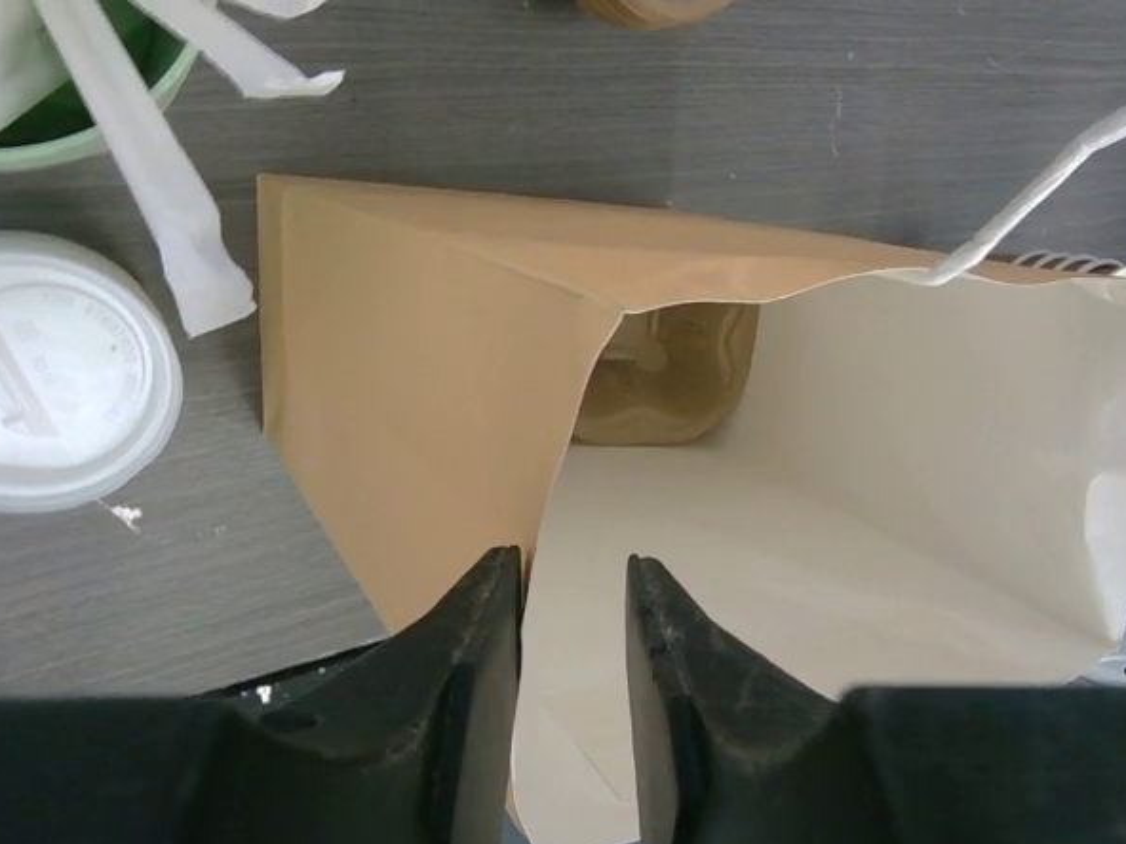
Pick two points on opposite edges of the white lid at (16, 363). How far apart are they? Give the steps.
Real size: about 9.6 cm
Opposite edges: (16, 232), (16, 512)
Size in the image = 512 - 232 = 280 px
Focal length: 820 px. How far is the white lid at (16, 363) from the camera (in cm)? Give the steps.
Distance = focal length * real size / size in the image = 820 * 9.6 / 280 = 28.1 cm
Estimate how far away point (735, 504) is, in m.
0.372
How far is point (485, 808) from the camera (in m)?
0.103
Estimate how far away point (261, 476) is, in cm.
37.5
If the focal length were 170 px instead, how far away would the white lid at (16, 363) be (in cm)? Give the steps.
Distance = focal length * real size / size in the image = 170 * 9.6 / 280 = 5.8 cm
